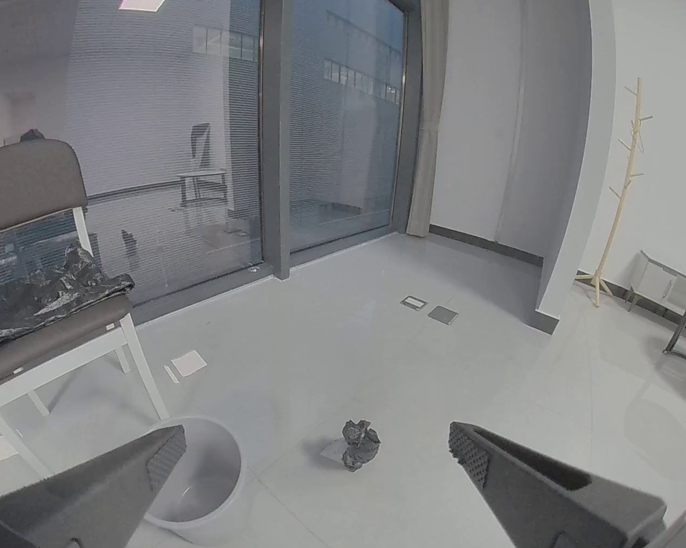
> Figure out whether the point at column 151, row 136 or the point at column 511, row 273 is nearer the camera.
Depth-wise, of the point at column 511, row 273 and the point at column 151, row 136, the nearer is the point at column 151, row 136.
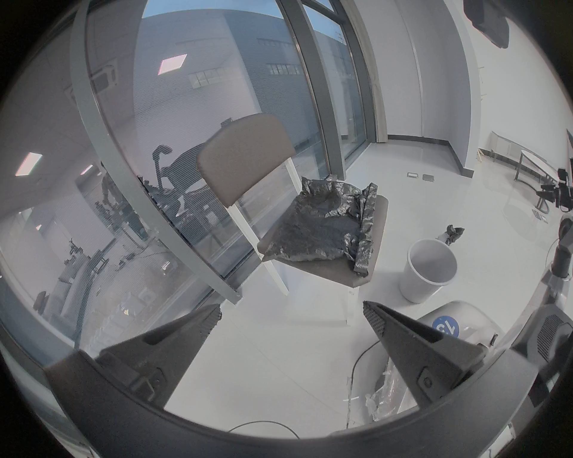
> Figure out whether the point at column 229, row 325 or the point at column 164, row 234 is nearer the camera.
Depth-wise, of the point at column 164, row 234 and the point at column 229, row 325, the nearer is the point at column 164, row 234.
